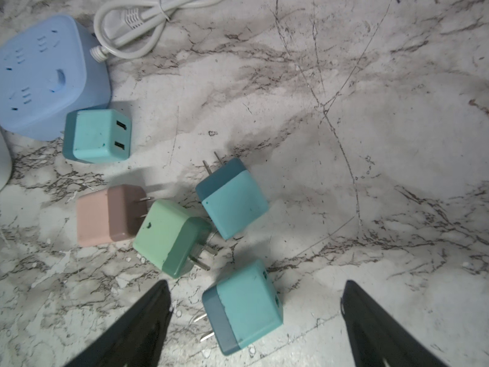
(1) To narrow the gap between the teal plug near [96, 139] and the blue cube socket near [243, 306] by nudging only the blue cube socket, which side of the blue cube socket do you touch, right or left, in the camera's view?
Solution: right
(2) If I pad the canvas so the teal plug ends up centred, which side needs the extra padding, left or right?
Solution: left
